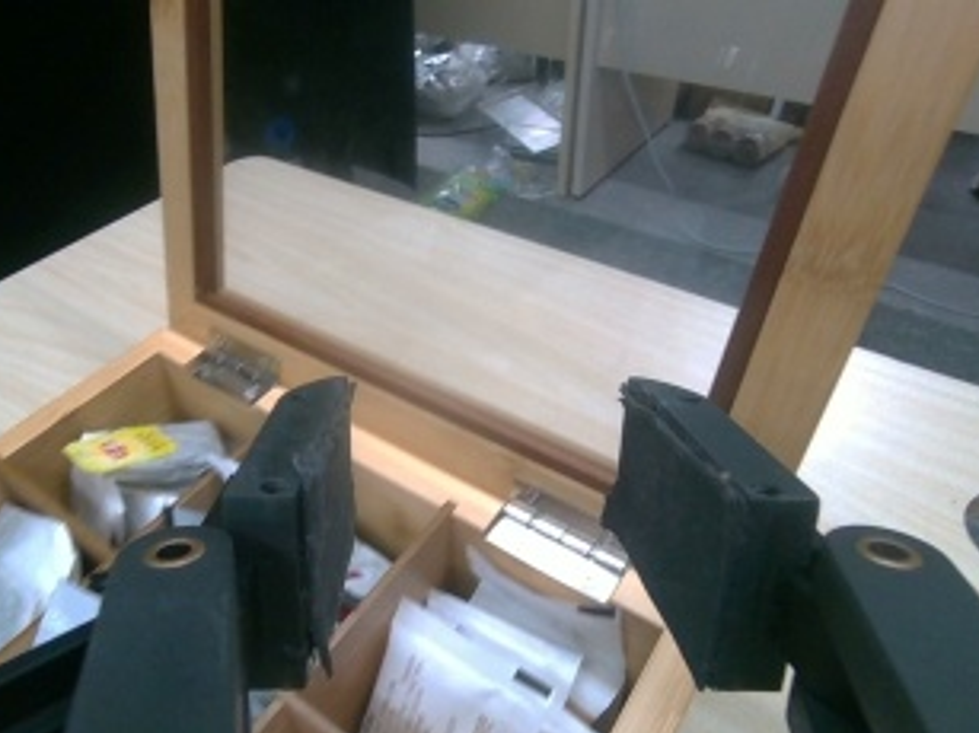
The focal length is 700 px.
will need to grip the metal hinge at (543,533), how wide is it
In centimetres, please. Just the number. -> 2.0
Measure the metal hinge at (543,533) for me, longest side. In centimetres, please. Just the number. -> 3.8
